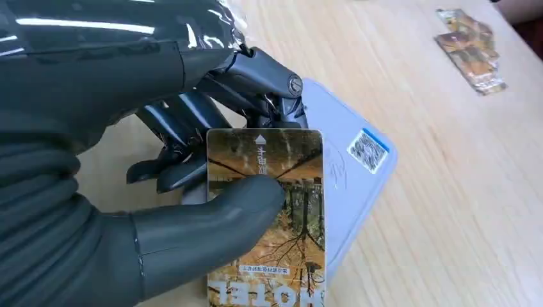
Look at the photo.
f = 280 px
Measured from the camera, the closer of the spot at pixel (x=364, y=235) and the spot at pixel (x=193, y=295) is the spot at pixel (x=193, y=295).
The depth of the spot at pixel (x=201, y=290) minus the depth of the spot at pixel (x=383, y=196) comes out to -5.0 centimeters.
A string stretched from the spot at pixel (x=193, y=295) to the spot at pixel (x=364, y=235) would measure 10.3 centimeters.
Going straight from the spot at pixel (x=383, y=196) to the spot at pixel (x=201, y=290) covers 12.7 centimeters.
